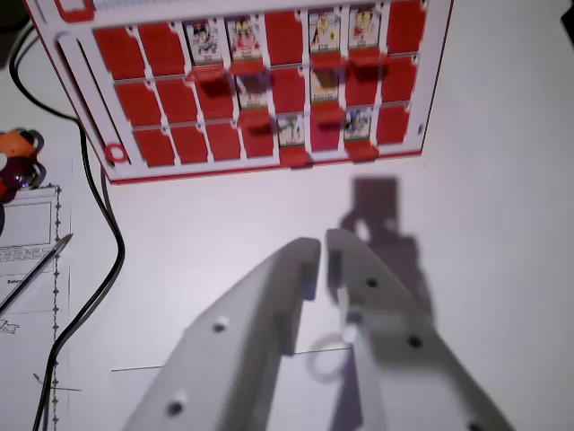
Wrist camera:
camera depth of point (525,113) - 32.2 cm.
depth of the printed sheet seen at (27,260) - 29.9 cm.
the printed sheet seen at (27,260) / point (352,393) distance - 32.7 cm.
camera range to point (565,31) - 33.7 cm.
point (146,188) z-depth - 31.1 cm.
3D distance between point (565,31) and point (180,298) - 49.8 cm.
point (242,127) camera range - 28.1 cm.
